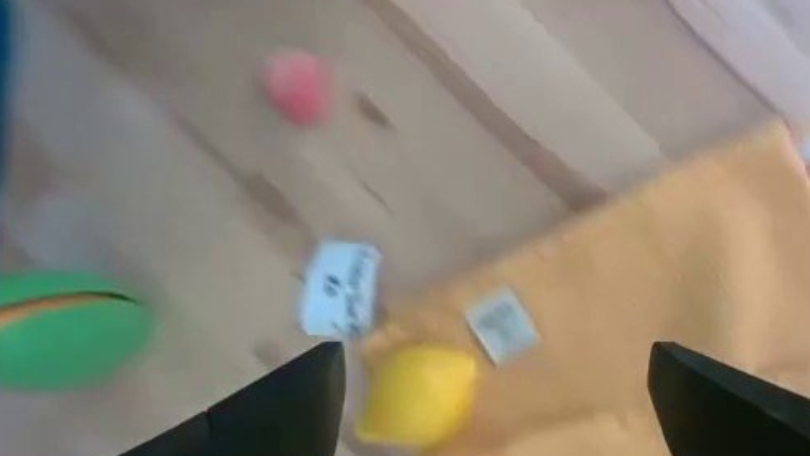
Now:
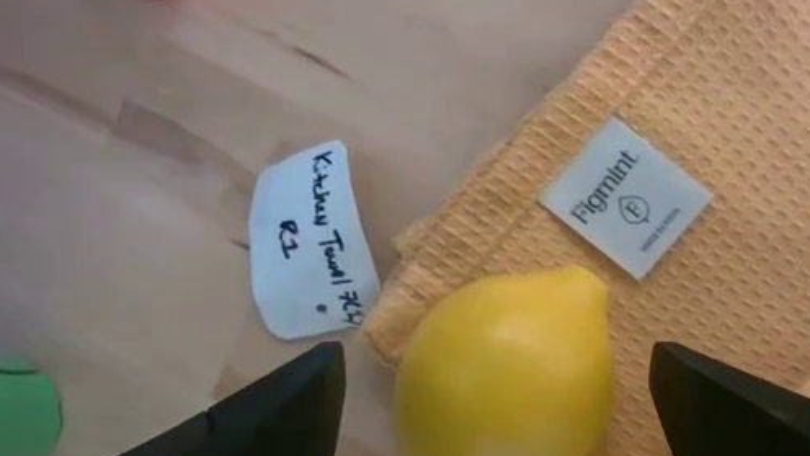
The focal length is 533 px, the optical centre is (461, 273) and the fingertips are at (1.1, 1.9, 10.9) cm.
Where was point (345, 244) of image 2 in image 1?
[360, 299]
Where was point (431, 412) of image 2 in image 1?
[388, 399]
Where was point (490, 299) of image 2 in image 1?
[424, 356]
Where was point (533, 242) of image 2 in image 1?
[454, 332]
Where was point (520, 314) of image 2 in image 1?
[439, 369]
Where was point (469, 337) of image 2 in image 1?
[410, 370]
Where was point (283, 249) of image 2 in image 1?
[324, 289]
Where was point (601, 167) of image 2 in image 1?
[496, 308]
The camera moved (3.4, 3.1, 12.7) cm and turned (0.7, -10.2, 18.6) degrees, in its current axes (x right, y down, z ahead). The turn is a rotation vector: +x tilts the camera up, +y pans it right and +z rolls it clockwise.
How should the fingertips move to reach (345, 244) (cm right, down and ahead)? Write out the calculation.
Same point in image 1: (360, 299)
Lens distortion: small
Without the rotation = (360, 299) rotated by (-0.7, 10.2, -18.6) degrees = (469, 320)
Disparity in x = 469 - 345 = 124 px
Pixels from centre = 469 - 461 = 8 px
Depth = (focal length * move right - pixels from centre * move ahead) / disparity = (533 * 3.4 - 8 * 12.7) / 124 = (1812.2 - 101.6) / 124 = 1710.6 / 124 = 13.8 cm
Right of the camera = (x - centre x) * depth / focal length = (345 - 461) * 13.8 / 533 = -3.0 cm
Down from the camera = (y - centre y) * depth / focal length = (244 - 273) * 13.8 / 533 = -0.8 cm
Offset = (right, down, depth) - fingertips = (-3.0, -0.8, 13.8) - (1.1, 1.9, 10.9) = (-4.1, -2.7, 2.9) cm
Is that point where the fingertips would close? no
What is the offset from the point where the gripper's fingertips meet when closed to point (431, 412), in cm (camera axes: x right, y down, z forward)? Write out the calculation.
Same point in image 1: (388, 399)
Lens distortion: small
Without the rotation = (388, 399) rotated by (-0.7, 10.2, -18.6) degrees = (527, 407)
Disparity in x = 527 - 431 = 96 px
Pixels from centre = 527 - 461 = 66 px
Depth = (focal length * move right - pixels from centre * move ahead) / disparity = (533 * 3.4 - 66 * 12.7) / 96 = (1812.2 - 838.2) / 96 = 974 / 96 = 10.1 cm
Right of the camera = (x - centre x) * depth / focal length = (431 - 461) * 10.1 / 533 = -0.6 cm
Down from the camera = (y - centre y) * depth / focal length = (412 - 273) * 10.1 / 533 = 2.6 cm
Offset = (right, down, depth) - fingertips = (-0.6, 2.6, 10.1) - (1.1, 1.9, 10.9) = (-1.7, 0.7, -0.8) cm
Is that point where the fingertips would close? yes
